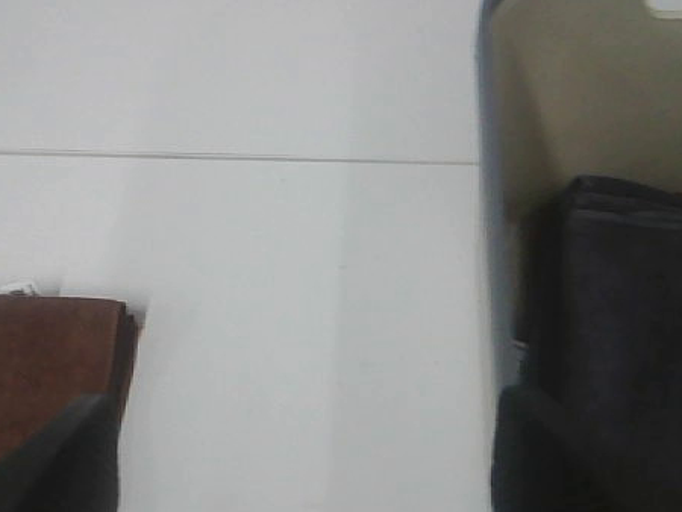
### Estimate how far from the lens the spot at pixel <246, 78> is. [metres]
approx. 0.585 m

### For this image, determine the depth of the folded dark cloth near <663, 352>. [metres]
approx. 0.413 m

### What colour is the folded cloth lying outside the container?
Reddish brown

### is the spot at pixel <315, 361> more distant from the lens than the spot at pixel <112, 150>
True or false?
false

### Which is nearer to the camera, would you say: the spot at pixel <597, 483> or the spot at pixel <550, 100>?
the spot at pixel <597, 483>

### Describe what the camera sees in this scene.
A white surface with a thin seam running across it fills most of the view. A folded brown cloth lies at the left, and at the right a beige container holds a folded dark cloth. Blurry dark gripper fingers show at the lower left and lower right.

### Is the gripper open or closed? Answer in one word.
Open

